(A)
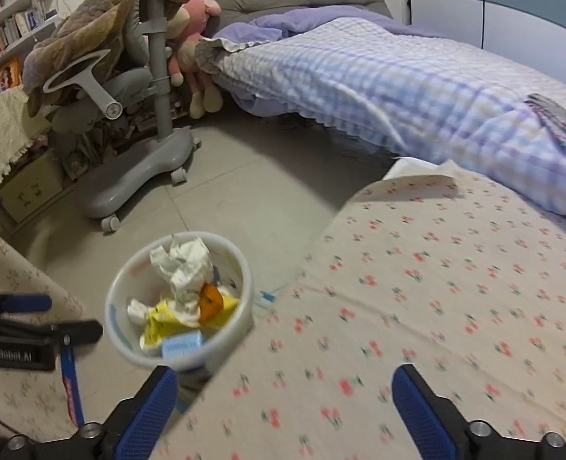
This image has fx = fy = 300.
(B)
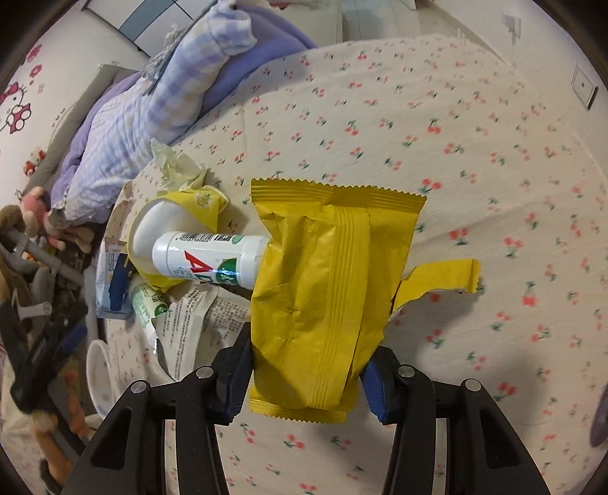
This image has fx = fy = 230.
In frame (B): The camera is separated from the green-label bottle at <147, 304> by 0.191 m.
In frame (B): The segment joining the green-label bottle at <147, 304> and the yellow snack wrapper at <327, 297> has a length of 0.199 m.
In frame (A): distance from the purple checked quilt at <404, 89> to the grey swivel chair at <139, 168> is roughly 0.953 m
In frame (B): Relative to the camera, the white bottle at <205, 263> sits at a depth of 0.148 m.
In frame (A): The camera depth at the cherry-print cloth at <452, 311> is 0.234 m.
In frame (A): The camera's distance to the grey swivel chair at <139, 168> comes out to 1.053 m.
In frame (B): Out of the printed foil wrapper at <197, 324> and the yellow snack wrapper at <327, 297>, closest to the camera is the yellow snack wrapper.
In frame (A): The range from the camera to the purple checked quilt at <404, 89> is 0.540 m.
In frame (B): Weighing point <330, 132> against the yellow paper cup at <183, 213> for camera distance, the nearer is the yellow paper cup at <183, 213>.
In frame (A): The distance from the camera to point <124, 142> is 1.431 m.
